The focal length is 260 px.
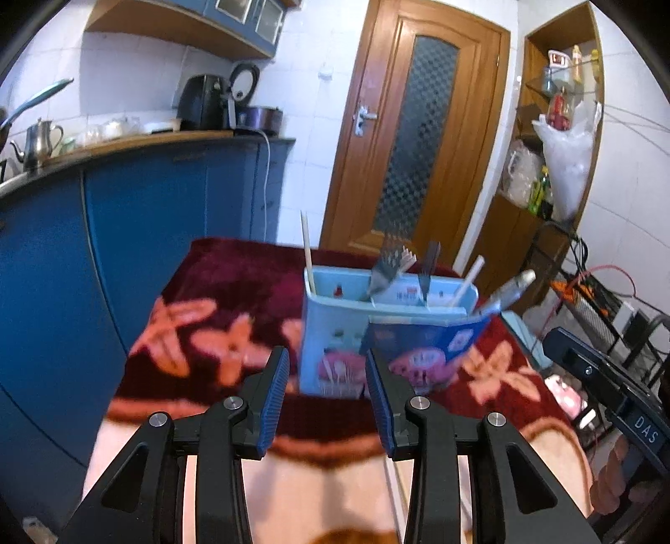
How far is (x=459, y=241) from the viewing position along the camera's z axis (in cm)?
142.8

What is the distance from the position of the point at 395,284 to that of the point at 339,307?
9.1 cm

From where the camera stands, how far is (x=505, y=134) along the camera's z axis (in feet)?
3.364

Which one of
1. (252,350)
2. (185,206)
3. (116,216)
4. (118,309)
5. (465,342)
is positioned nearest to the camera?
(465,342)

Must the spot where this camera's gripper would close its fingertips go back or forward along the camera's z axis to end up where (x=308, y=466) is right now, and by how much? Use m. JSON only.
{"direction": "forward", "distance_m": 0.045}

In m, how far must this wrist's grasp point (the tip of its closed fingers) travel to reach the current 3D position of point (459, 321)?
0.126

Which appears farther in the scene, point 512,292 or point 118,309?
point 118,309

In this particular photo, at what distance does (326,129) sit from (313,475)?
1.534 meters

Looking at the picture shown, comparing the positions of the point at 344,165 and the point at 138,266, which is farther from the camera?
the point at 344,165

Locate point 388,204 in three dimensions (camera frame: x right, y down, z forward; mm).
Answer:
(345, -475, 1424)

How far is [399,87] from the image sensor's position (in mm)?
1054

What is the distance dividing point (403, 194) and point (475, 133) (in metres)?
0.585

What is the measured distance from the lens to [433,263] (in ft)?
0.787

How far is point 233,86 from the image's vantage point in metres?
1.009

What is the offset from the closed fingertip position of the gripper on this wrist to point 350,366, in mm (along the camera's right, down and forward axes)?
(18, 34, 84)

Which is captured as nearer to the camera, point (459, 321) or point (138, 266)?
point (459, 321)

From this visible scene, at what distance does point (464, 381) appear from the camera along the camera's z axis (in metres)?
0.304

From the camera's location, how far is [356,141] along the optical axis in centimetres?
126.1

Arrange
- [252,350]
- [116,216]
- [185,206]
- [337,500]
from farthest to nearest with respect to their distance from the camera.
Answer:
[185,206], [116,216], [252,350], [337,500]

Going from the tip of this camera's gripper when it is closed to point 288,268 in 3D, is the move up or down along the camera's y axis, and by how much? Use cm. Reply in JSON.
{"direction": "up", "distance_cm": 6.5}

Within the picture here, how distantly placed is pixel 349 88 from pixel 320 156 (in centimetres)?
44.9

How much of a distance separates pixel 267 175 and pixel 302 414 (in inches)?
48.92

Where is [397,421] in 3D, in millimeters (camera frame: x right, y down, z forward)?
(21, 42, 71)

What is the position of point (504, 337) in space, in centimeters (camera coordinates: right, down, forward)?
(30.8, 9.0, 37.4)

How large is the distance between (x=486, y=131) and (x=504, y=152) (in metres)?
0.154

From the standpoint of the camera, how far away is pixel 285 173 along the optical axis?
1.453 m

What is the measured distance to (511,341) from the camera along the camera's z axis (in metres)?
0.370
